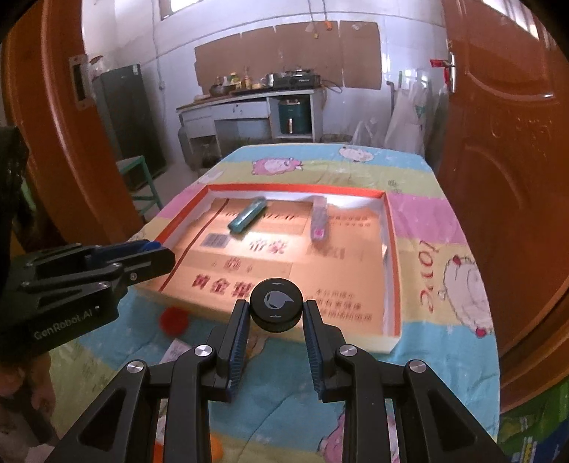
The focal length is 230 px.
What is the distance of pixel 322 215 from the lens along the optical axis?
29.2cm

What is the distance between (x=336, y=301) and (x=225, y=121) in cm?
199.4

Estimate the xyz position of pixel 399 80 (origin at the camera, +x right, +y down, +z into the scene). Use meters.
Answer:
(0.991, -1.312, 1.481)

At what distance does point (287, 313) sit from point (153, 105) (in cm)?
312.0

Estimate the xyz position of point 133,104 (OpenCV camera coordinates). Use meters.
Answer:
(-1.691, -1.486, 1.905)

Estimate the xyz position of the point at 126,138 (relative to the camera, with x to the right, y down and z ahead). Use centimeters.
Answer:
(-173.6, -106.7, 196.3)

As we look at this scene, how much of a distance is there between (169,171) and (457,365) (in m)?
2.976

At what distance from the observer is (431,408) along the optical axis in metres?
0.045

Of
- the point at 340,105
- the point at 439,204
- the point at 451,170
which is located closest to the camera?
the point at 439,204

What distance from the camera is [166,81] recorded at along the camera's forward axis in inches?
79.61

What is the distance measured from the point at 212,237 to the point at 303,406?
0.245 meters

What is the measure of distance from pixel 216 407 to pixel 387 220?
282 millimetres

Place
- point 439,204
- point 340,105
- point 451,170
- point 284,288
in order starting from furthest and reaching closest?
point 340,105 → point 451,170 → point 439,204 → point 284,288

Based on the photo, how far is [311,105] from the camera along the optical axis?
4.691ft

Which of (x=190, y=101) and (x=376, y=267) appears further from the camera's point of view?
(x=190, y=101)

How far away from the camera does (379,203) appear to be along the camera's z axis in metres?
0.319

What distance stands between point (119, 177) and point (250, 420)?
39.7cm

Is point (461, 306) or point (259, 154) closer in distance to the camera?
point (461, 306)

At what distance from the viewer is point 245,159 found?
572 mm

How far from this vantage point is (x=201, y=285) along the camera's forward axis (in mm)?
249

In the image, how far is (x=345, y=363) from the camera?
2.76 inches

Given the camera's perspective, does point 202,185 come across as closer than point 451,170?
Yes

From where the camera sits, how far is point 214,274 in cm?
25.9
